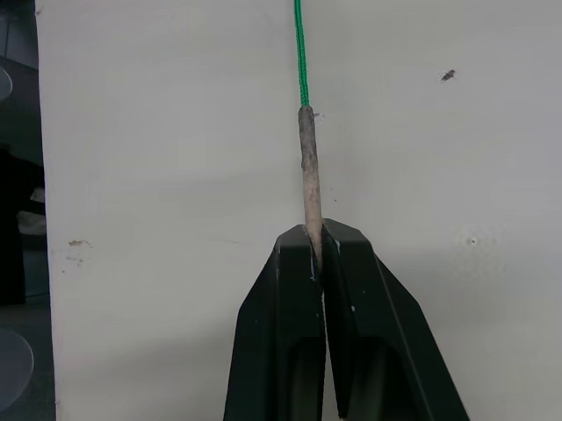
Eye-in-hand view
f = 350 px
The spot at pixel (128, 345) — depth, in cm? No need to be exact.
Looks like 10 centimeters.
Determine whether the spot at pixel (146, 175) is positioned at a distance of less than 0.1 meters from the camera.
no
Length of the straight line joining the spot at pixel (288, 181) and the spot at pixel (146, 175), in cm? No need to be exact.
They're about 5 centimeters apart.
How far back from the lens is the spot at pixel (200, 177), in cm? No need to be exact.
Close to 12 centimeters.
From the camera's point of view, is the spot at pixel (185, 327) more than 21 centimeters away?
no
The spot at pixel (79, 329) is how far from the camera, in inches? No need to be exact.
I'd estimate 4 inches.
